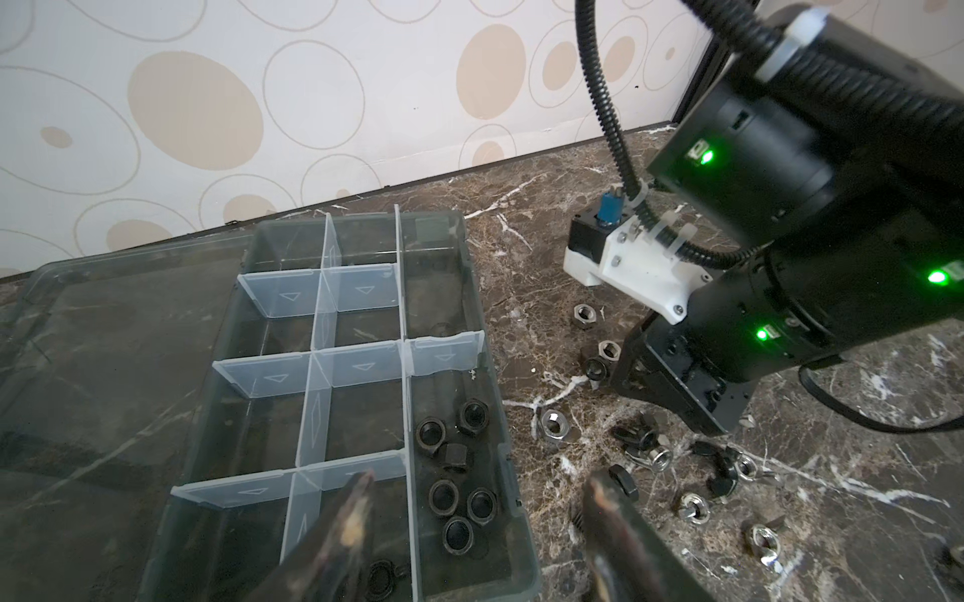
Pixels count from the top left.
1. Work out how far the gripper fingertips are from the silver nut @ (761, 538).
about 26.9 cm
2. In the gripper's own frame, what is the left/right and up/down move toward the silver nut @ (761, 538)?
right: 20.1 cm, down: 16.2 cm
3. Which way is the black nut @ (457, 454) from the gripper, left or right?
left
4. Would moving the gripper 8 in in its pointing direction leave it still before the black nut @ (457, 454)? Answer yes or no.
no
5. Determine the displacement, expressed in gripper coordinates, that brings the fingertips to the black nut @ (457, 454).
left: 1.5 cm, down: 10.8 cm, forward: 10.1 cm
